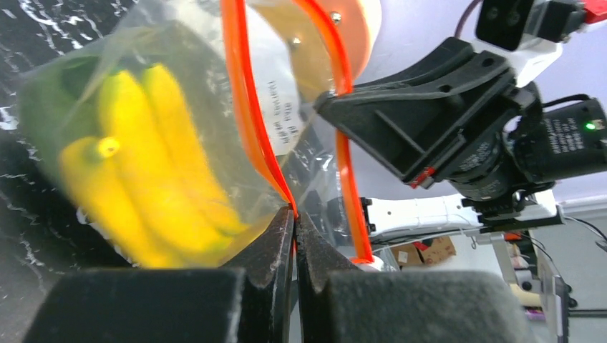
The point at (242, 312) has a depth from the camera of 4 centimetres.
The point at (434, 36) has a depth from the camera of 62 centimetres.
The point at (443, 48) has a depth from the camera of 22 centimetres.
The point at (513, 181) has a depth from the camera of 28 centimetres.
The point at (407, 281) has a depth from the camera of 3 centimetres.
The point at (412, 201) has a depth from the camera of 55 centimetres.
